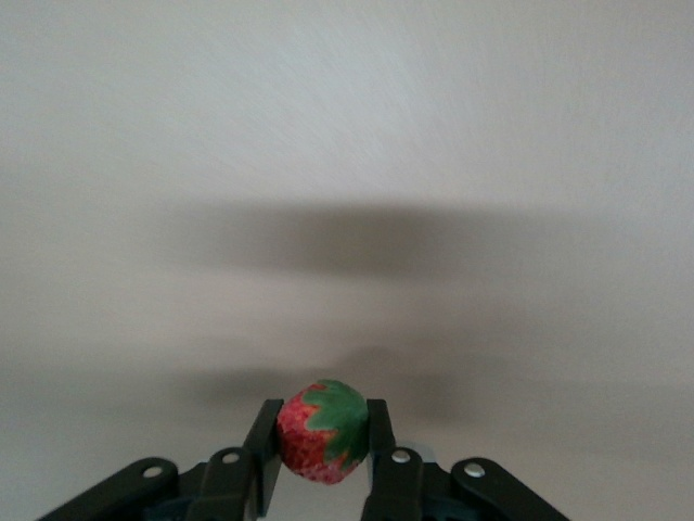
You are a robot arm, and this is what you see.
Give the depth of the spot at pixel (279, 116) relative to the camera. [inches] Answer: Around 6.8in
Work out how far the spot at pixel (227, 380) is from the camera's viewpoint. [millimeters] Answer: Around 201mm
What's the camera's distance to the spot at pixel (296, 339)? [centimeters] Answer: Around 19.5cm
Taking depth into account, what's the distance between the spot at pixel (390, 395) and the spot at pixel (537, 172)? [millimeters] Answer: Around 120mm
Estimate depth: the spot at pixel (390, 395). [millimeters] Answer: Around 201mm
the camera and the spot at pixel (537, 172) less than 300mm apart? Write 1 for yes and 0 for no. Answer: 1
